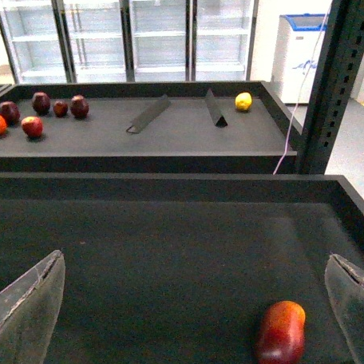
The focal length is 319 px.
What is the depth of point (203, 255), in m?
0.67
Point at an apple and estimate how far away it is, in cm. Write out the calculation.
Position in the image: (32, 128)
Endpoints: (21, 127), (42, 127)
Span in pixels = 42 - 21 = 21 px
True span ≈ 7.1 cm
Depth = focal length × true span / span in pixels = 319 × 7.1 / 21 = 107.9 cm
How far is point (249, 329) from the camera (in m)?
0.52
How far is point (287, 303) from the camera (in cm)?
50.6
